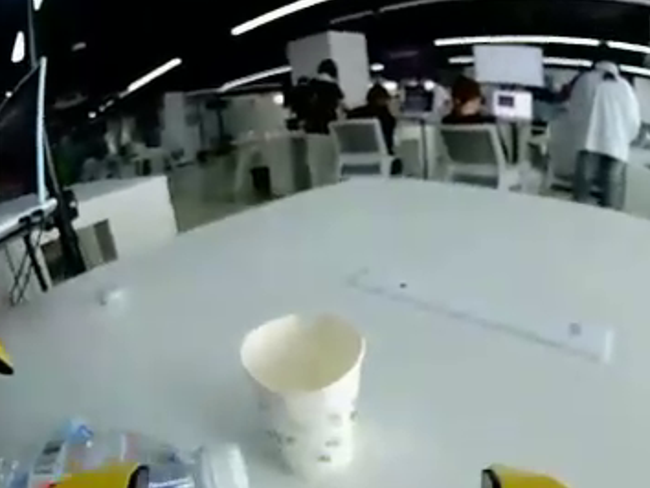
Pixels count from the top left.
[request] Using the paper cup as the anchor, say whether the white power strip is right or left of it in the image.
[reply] Right
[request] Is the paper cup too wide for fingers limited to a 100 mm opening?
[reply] No
